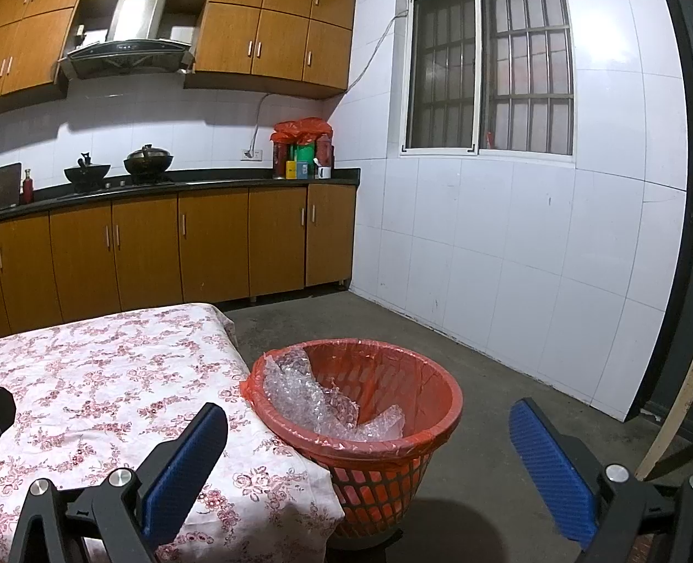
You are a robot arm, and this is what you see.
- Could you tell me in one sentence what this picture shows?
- A gripper with blue pads is open in a tiled kitchen, in front of a red plastic basket with bubble wrap in it, beside a table with a floral cloth.
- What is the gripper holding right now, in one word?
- Nothing
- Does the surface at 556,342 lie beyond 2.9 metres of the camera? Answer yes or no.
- No.
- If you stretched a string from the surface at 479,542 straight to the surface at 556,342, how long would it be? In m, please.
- 0.94 metres.
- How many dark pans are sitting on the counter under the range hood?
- Two pans
